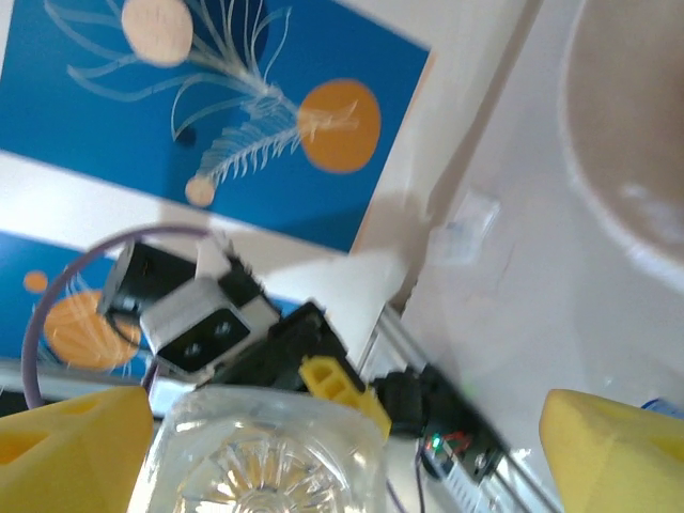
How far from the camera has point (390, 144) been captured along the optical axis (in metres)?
0.797

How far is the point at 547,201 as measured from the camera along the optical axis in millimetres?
589

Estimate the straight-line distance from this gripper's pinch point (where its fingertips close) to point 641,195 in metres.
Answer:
0.197

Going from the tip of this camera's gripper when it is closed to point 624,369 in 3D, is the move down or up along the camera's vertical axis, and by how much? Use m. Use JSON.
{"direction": "down", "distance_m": 0.085}

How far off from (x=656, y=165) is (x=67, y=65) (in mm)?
738

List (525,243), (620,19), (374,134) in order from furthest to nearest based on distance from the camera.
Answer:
(374,134)
(525,243)
(620,19)

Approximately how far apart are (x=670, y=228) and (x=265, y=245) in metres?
0.673

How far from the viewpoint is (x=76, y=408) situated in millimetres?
78

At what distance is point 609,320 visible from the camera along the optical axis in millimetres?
465

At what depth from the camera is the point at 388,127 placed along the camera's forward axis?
2.577 ft

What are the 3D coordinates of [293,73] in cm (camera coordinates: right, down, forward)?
(-7.9, -31.0, 70.7)

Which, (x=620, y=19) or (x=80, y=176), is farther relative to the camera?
(x=80, y=176)

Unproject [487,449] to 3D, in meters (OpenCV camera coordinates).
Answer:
(0.198, 0.258, 0.558)

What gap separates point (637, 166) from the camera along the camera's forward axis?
0.223m

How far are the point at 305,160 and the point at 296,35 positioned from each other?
0.671ft

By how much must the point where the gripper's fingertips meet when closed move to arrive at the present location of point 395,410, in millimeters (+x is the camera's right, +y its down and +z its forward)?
(73, 172, 464)

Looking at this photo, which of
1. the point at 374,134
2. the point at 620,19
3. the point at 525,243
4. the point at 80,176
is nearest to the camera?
the point at 620,19

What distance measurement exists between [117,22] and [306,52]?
28.7 centimetres

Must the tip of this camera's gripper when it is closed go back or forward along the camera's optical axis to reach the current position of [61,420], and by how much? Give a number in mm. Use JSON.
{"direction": "back", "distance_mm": 21}

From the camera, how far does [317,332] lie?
0.243 metres

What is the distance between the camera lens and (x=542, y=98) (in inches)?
25.68

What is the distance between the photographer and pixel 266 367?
0.242 m

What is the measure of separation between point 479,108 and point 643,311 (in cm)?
52.5

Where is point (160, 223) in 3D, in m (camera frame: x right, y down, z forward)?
(-0.314, -0.057, 0.734)

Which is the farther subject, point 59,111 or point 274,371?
point 59,111

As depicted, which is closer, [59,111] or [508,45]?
[59,111]

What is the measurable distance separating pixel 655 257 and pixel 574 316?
15.40 inches
